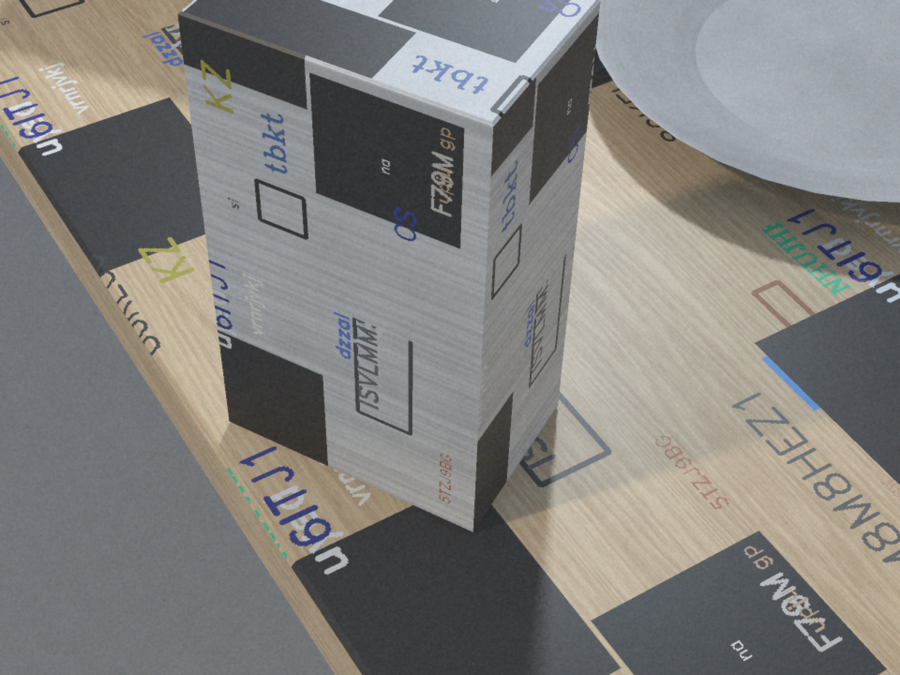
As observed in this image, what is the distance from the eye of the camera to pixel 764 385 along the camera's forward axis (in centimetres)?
55.6

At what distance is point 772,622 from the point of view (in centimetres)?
48.7

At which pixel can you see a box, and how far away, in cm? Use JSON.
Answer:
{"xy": [393, 227], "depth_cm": 43.0}

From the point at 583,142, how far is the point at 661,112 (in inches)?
7.10

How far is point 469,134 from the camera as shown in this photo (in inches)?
15.47

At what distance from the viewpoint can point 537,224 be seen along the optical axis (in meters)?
0.449

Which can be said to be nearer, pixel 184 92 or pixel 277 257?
pixel 277 257

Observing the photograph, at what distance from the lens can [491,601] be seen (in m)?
0.490

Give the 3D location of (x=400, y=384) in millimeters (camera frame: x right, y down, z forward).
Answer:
(-15, 14, 475)

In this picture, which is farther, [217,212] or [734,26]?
[734,26]

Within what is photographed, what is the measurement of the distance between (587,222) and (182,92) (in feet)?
0.611

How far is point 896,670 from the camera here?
0.476 meters

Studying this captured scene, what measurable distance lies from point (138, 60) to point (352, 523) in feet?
0.888

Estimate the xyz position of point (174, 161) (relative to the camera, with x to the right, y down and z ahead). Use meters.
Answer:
(-0.112, -0.071, 0.635)

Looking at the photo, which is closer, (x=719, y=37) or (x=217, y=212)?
(x=217, y=212)

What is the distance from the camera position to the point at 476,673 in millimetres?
472

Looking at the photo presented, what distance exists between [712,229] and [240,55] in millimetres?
255

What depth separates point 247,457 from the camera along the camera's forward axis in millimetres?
528
